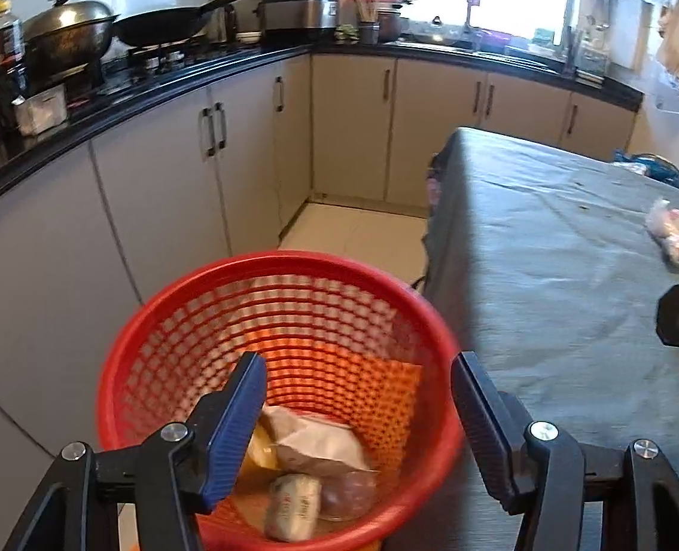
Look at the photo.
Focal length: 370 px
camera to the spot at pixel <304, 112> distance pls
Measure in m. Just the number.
1.43
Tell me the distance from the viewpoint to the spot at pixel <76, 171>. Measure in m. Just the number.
0.48
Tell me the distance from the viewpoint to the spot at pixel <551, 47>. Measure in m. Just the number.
1.44
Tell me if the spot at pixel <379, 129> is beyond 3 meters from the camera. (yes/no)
No.
